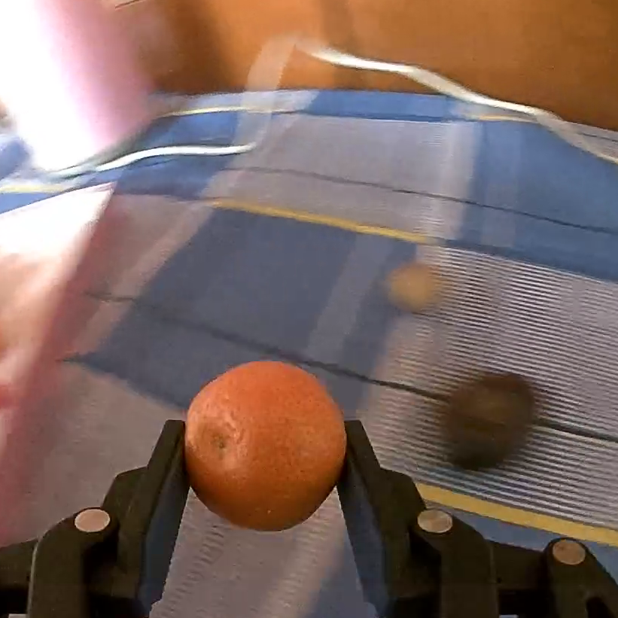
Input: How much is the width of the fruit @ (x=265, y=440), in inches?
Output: approx. 1.4in
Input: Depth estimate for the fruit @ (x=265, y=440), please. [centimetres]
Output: approx. 9.3cm
